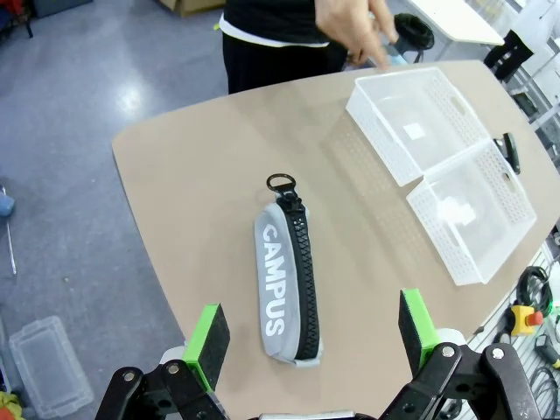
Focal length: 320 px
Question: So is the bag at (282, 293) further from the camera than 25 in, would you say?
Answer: no

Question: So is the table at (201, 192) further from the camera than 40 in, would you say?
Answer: no

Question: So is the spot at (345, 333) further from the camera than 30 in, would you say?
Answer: no

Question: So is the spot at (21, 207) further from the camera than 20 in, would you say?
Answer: yes

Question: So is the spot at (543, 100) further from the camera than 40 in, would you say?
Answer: yes

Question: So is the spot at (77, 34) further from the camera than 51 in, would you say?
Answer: yes

